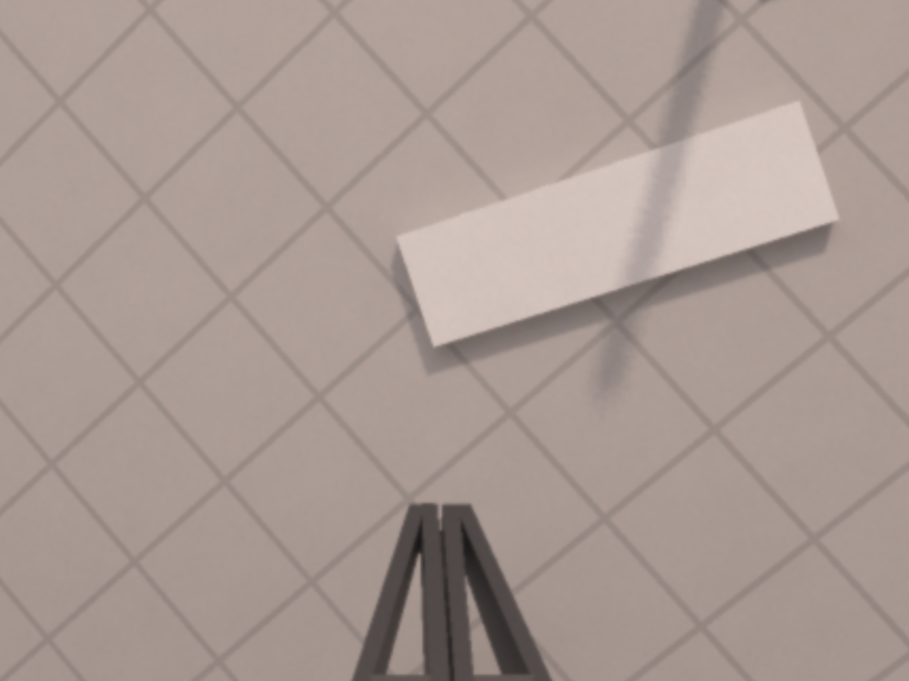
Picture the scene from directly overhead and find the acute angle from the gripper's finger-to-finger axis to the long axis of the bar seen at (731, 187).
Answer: 19 degrees.
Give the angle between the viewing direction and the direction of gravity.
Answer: 11 degrees.
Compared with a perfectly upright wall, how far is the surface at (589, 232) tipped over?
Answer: 90 degrees.
